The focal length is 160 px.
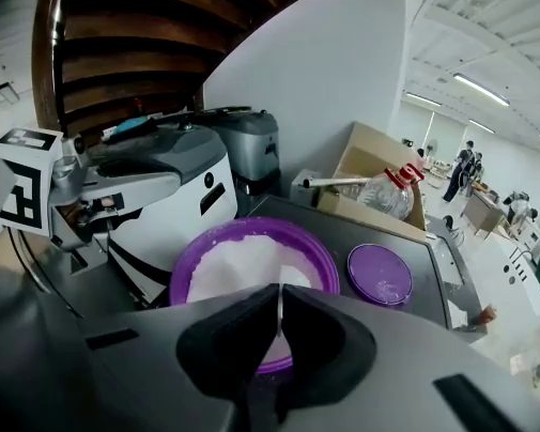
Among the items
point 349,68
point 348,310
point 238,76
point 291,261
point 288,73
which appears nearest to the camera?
point 348,310

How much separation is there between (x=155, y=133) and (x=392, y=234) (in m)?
0.798

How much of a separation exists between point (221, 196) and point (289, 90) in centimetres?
105.1

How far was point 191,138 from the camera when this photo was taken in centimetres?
41.0

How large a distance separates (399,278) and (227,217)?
0.610 meters

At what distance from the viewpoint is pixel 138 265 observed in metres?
0.434

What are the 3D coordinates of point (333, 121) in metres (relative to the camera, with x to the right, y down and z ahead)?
(0.476, -0.726, 1.062)

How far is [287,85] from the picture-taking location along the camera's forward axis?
1.019 m

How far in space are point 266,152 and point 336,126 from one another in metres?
0.602

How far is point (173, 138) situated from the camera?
0.368 meters

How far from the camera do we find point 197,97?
4.562 ft

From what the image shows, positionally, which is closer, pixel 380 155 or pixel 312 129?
pixel 380 155

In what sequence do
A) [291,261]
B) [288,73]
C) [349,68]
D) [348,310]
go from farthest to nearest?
1. [288,73]
2. [349,68]
3. [291,261]
4. [348,310]

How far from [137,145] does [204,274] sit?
1.330 ft

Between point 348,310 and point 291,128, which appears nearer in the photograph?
point 348,310

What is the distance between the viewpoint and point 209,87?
1.249 metres

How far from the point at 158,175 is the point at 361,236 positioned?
467 mm

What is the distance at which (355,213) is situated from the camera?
0.597 m

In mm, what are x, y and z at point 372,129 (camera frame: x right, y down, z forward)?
(744, -628, 950)

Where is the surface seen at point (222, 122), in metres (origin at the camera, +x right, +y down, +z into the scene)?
(-0.275, -0.527, 0.822)

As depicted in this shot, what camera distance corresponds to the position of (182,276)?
0.162 m

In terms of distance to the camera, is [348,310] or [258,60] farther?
[258,60]

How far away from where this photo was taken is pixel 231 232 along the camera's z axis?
212 millimetres
